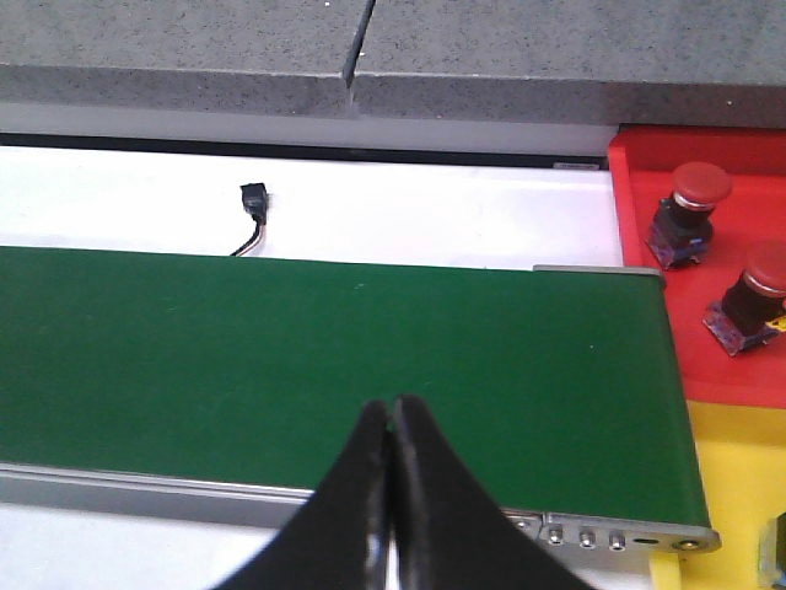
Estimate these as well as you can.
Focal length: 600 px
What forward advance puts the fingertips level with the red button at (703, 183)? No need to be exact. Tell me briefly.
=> 301 mm forward.
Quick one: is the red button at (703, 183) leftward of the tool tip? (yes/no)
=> no
